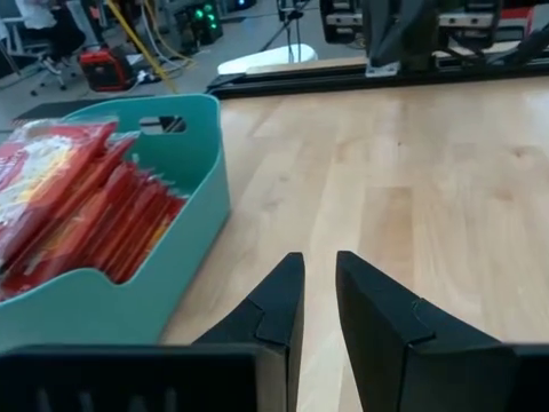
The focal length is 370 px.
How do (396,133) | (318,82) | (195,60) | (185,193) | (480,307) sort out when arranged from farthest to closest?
(195,60) > (318,82) > (396,133) > (185,193) > (480,307)

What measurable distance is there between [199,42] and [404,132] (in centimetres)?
477.7

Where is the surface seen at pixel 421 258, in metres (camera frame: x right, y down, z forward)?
(0.127, 0.045, 0.315)

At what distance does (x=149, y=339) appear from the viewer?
277 millimetres

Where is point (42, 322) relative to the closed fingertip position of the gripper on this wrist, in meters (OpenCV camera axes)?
(-0.140, 0.043, 0.095)

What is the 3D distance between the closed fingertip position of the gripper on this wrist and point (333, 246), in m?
0.24

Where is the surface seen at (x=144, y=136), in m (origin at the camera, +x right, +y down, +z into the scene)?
(-0.148, -0.079, 0.429)

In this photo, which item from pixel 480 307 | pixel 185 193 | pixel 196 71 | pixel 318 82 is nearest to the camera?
pixel 480 307

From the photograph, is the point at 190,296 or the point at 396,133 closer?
the point at 190,296

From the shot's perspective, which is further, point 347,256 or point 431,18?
point 431,18

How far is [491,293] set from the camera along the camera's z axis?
275 millimetres

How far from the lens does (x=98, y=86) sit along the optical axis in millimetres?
3948

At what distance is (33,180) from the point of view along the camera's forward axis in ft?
0.93

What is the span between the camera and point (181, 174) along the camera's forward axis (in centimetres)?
43.6

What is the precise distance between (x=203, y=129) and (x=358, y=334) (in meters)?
0.35

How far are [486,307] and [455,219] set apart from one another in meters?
0.10

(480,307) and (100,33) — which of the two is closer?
(480,307)

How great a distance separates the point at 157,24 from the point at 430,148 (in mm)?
4769

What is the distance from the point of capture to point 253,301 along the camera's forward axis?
74 mm

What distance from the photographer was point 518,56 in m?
0.54

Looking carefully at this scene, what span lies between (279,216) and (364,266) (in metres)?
0.30

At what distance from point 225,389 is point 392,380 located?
3.9 cm

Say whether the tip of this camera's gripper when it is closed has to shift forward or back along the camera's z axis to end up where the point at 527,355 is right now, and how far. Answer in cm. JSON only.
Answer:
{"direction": "back", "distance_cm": 7.5}

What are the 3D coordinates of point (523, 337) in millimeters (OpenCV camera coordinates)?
(170, 89, 244)

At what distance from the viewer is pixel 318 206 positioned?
1.306 feet

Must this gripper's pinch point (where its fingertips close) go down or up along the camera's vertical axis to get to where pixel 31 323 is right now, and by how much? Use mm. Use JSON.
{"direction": "down", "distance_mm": 43}

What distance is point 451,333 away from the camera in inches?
2.34
